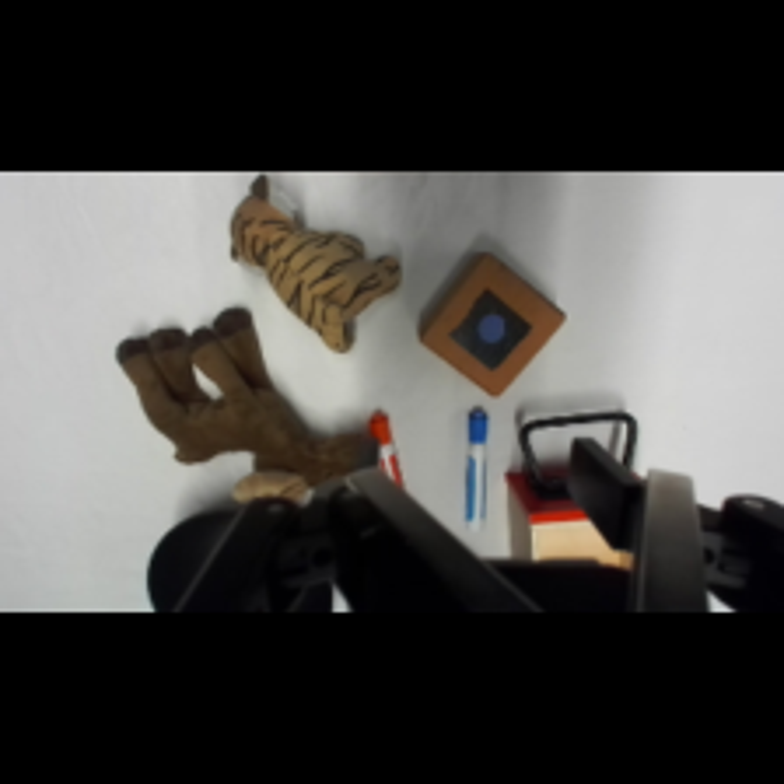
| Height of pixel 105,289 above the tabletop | 0.0 inches |
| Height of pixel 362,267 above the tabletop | 2.2 inches |
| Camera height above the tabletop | 15.4 inches |
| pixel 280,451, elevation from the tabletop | 2.0 inches |
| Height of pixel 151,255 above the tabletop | 0.0 inches |
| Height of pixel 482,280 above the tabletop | 1.5 inches |
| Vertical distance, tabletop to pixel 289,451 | 1.9 inches |
